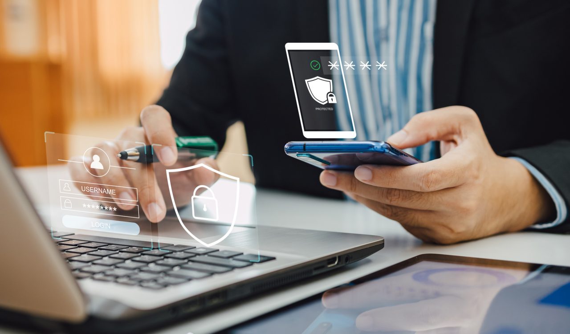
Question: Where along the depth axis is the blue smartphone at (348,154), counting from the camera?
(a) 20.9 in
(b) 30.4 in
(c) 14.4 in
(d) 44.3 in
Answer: a

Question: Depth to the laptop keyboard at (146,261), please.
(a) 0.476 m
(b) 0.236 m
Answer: a

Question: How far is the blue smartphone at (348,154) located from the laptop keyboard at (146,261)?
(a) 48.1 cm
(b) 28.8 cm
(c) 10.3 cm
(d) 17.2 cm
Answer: d

